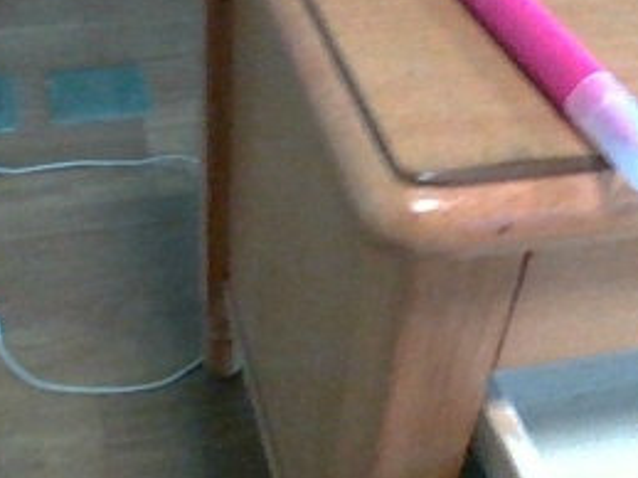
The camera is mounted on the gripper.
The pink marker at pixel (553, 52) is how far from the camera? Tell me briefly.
The depth of the pink marker at pixel (553, 52) is 30cm.
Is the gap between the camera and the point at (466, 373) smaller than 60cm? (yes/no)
Yes.
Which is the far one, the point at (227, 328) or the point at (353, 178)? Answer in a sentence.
Of the two, the point at (227, 328) and the point at (353, 178), the farther is the point at (227, 328).
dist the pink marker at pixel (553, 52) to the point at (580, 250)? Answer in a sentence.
The 3D distance between the pink marker at pixel (553, 52) and the point at (580, 250) comes to 6cm.
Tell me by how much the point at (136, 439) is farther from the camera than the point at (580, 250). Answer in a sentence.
Subtracting the depth of the point at (580, 250) from that of the point at (136, 439) gives 53cm.
